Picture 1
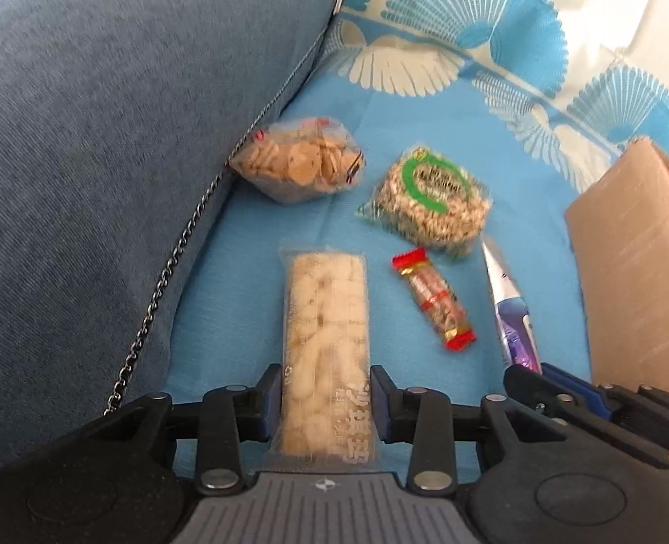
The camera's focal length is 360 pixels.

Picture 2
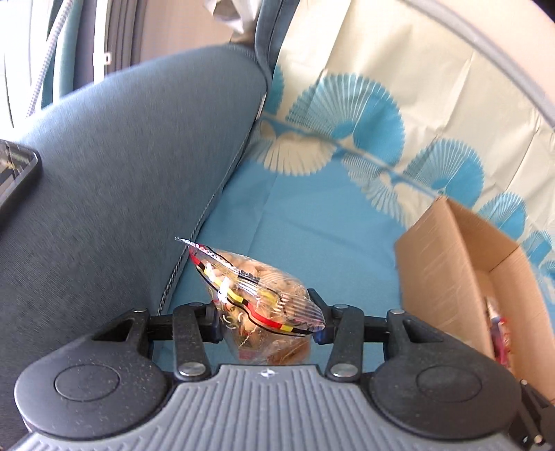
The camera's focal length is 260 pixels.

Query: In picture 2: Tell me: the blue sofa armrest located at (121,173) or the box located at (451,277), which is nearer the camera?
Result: The blue sofa armrest
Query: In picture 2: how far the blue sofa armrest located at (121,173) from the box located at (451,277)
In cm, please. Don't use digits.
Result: Thirty-five centimetres
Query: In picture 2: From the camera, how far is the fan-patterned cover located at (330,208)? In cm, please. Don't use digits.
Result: Forty-two centimetres
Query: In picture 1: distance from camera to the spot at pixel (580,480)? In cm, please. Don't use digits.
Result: Five centimetres
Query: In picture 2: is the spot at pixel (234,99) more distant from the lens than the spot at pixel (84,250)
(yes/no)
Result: Yes
